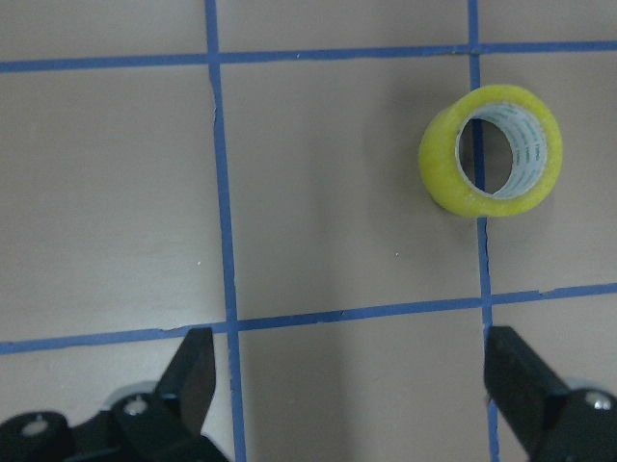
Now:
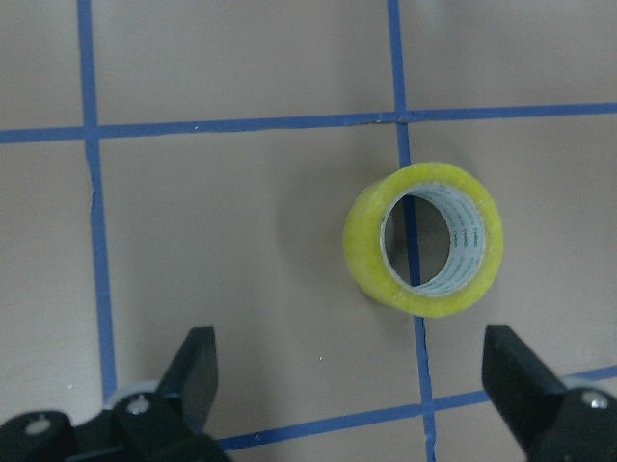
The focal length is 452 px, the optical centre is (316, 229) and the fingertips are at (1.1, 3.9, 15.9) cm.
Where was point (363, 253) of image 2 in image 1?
[440, 160]
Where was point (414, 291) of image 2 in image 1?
[482, 193]
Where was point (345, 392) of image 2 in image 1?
[416, 283]
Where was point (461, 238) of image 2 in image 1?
[523, 155]
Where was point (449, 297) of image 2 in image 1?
[512, 201]
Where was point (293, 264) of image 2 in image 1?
[376, 175]
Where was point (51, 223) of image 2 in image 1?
[183, 134]
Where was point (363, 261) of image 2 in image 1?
[439, 167]
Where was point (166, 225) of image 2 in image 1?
[273, 139]
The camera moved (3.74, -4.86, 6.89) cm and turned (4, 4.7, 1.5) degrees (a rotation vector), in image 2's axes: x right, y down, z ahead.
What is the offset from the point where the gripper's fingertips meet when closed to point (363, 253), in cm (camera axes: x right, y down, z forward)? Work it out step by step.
Same point in image 1: (440, 160)
Lens distortion: small
Corrected for the turn = (440, 160) rotated by (-4, -4.7, -1.5) degrees = (399, 190)
Disparity in y = 190 − 253 = -63 px
Pixels from centre = 190 − 229 = -39 px
Depth = (focal length × move down − pixels from centre × move ahead) / disparity = (452 × (-4.86) − (-39) × 6.89) / (-63) = (-2196.72 − (-268.71)) / (-63) = -1928.01 / (-63) = 30.6 cm
Right of the camera = (x − centre x) × depth / focal length = (363 − 316) × 30.6 / 452 = 3.2 cm
Down from the camera = (y − centre y) × depth / focal length = (253 − 229) × 30.6 / 452 = 1.6 cm
From the fingertips = (right, down, depth) − fingertips = (3.2, 1.6, 30.6) − (1.1, 3.9, 15.9) = (2.1, -2.3, 14.7) cm
Is that point where the fingertips would close? no
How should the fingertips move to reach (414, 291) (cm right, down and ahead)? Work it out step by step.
Same point in image 1: (482, 193)
Lens distortion: small
Corrected for the turn = (482, 193) rotated by (-4, -4.7, -1.5) degrees = (440, 221)
Disparity in y = 221 − 291 = -70 px
Pixels from centre = 221 − 229 = -8 px
Depth = (focal length × move down − pixels from centre × move ahead) / disparity = (452 × (-4.86) − (-8) × 6.89) / (-70) = (-2196.72 − (-55.12)) / (-70) = -2141.6 / (-70) = 30.6 cm
Right of the camera = (x − centre x) × depth / focal length = (414 − 316) × 30.6 / 452 = 6.6 cm
Down from the camera = (y − centre y) × depth / focal length = (291 − 229) × 30.6 / 452 = 4.2 cm
From the fingertips = (right, down, depth) − fingertips = (6.6, 4.2, 30.6) − (1.1, 3.9, 15.9) = (5.5, 0.3, 14.7) cm
Is that point where the fingertips would close? no
